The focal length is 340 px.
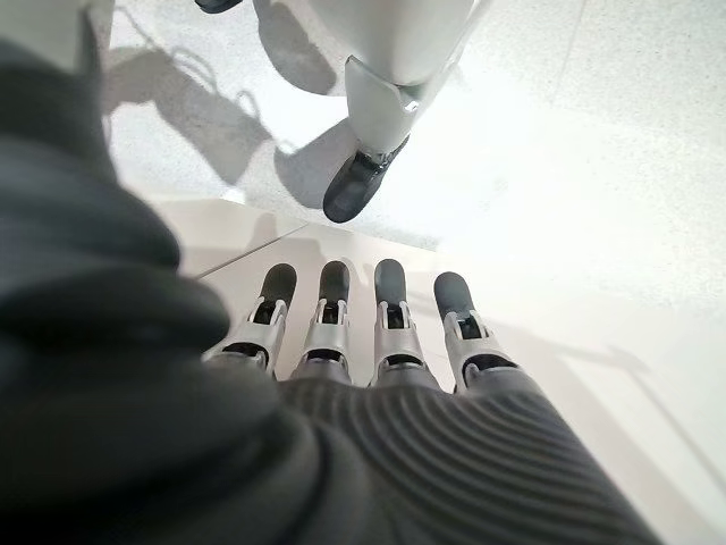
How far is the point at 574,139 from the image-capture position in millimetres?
481

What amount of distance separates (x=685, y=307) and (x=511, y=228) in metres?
0.29

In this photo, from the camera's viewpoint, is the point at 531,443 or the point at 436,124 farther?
the point at 436,124

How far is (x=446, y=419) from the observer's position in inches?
2.52

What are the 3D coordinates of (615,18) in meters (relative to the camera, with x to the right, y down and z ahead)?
(0.383, -0.349, 0.445)

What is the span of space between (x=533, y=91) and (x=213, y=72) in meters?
0.47

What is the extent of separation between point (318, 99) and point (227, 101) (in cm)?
13.9

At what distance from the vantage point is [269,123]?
51.0 cm

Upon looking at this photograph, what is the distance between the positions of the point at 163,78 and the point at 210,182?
0.17 meters

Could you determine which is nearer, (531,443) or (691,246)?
(531,443)

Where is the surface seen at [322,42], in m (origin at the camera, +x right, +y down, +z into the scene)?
(-0.015, -0.335, 0.486)

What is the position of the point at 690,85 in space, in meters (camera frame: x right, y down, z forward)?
(0.494, -0.263, 0.449)

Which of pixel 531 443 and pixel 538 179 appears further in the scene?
pixel 538 179

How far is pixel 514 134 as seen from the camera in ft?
1.61

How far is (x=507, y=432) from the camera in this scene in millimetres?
63

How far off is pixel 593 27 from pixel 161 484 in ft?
2.18

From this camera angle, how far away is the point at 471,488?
0.175 ft

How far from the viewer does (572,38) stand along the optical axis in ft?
1.50

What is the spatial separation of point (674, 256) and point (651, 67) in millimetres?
268

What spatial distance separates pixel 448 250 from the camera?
535mm

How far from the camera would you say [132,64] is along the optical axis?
52.4 centimetres
